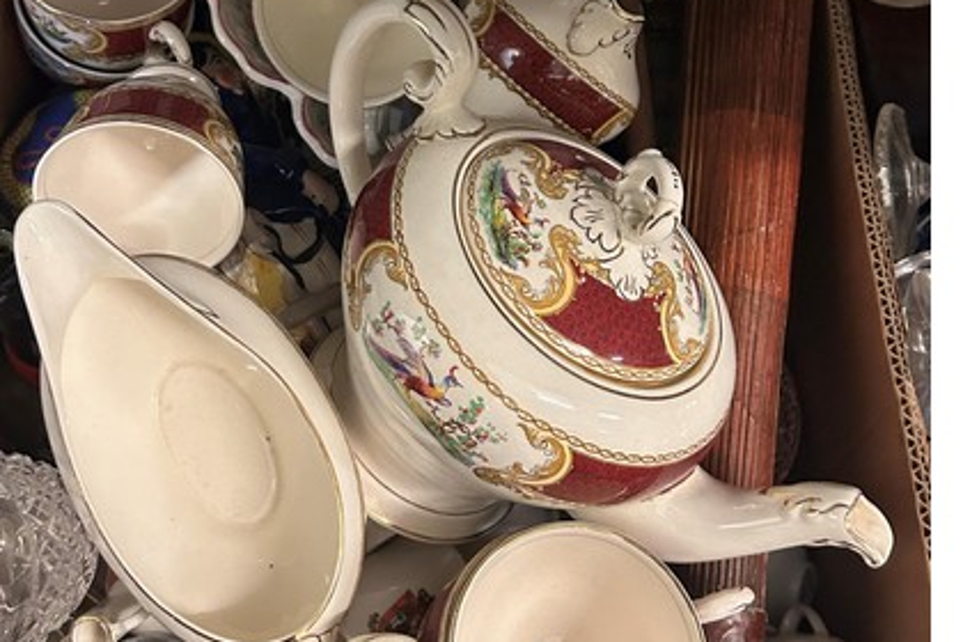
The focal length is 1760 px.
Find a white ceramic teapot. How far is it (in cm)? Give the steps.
Pixel: (535, 326)
Opposite edges: (333, 65), (723, 556)
Size in pixels = √((723 - 333)² + (556 - 65)²) = 627 px
True size ≈ 19.1 cm
Distance = focal length · true size / size in pixels = 1760 · 19.1 / 627 = 53.6 cm
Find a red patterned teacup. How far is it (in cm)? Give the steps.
Pixel: (152, 161)
Opposite edges: (118, 81), (198, 262)
Size in pixels = √((198 - 118)² + (262 - 81)²) = 198 px
True size ≈ 7.3 cm
Distance = focal length · true size / size in pixels = 1760 · 7.3 / 198 = 64.9 cm
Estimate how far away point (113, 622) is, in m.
0.575
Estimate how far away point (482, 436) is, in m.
0.533
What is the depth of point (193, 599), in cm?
55.5
